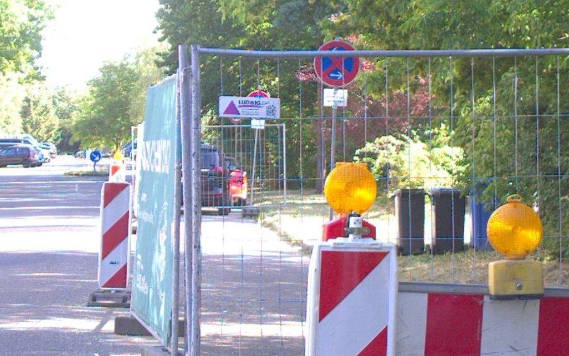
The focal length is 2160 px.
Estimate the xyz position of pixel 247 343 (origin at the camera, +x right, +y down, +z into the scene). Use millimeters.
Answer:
(-288, 1281, 16876)

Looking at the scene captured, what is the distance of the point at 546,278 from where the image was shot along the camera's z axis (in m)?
22.3

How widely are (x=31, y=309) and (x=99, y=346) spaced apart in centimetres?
334

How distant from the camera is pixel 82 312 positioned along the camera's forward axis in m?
19.4

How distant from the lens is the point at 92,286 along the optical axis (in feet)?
75.2

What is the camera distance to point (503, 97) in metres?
25.9

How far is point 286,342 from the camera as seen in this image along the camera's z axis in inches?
676

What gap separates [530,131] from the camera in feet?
82.1

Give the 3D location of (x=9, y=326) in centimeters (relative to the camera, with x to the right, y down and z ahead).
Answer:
(-232, 124, 1811)

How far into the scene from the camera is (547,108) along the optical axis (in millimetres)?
22053

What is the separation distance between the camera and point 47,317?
742 inches

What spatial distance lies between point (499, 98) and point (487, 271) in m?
3.44

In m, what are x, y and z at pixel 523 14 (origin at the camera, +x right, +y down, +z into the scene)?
(2.24, -1.51, 20.42)

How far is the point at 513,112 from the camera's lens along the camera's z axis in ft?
84.0
